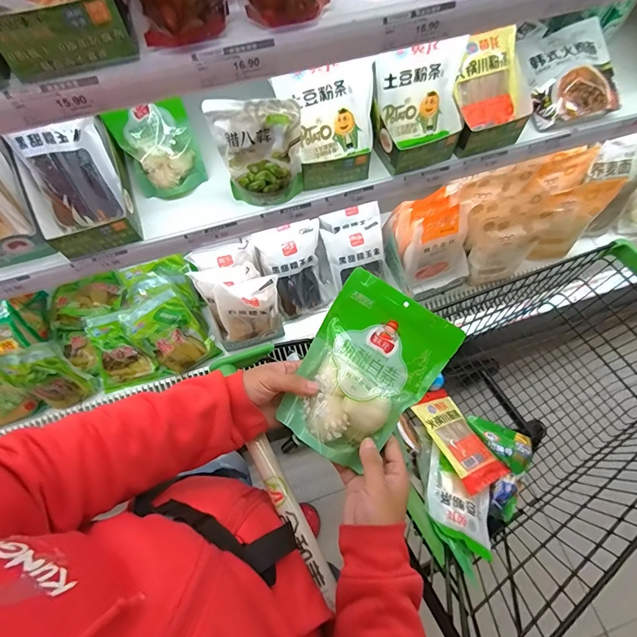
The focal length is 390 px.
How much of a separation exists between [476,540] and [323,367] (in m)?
0.559

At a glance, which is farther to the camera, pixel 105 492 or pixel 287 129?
pixel 287 129

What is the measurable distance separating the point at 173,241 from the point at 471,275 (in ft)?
2.410

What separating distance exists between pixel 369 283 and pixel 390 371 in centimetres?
10.6

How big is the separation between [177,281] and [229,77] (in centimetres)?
56.8

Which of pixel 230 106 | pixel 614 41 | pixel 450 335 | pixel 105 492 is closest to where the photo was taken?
pixel 105 492

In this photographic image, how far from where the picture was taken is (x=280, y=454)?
4.317 ft

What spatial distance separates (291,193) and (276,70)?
260mm

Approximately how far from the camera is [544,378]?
0.983 meters

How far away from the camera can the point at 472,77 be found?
28.66 inches

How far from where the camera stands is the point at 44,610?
0.663 ft

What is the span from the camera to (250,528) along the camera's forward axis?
0.395 meters

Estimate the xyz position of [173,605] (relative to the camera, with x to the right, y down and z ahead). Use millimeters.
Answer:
(-91, 179, 243)

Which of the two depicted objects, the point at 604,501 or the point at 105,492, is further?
the point at 604,501

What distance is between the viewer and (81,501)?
355 millimetres

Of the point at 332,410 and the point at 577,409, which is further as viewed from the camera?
the point at 577,409

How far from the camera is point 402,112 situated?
28.60 inches

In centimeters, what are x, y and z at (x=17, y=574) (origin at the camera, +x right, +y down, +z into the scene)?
(-16.4, 14.0, 21.3)

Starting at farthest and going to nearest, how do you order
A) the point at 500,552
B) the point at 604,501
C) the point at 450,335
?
the point at 500,552 > the point at 604,501 > the point at 450,335

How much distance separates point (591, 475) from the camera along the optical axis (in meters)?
0.815

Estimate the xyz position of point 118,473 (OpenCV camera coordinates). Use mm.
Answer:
(-193, 149, 377)

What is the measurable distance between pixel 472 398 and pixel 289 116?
795mm

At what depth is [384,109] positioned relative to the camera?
714 millimetres
